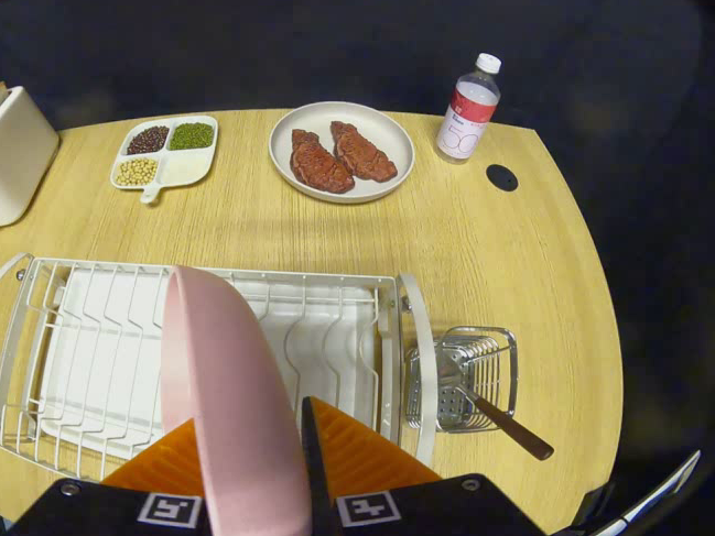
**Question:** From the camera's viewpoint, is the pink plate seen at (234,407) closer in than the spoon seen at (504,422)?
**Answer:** Yes

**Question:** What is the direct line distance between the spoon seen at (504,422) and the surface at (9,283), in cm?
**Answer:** Around 56.4 centimetres

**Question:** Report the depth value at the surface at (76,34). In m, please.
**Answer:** Around 0.338 metres

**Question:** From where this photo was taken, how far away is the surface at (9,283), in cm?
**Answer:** Around 30.0 centimetres

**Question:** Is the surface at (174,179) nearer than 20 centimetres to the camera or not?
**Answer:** No

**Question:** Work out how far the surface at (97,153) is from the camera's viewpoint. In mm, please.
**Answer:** Around 420 millimetres

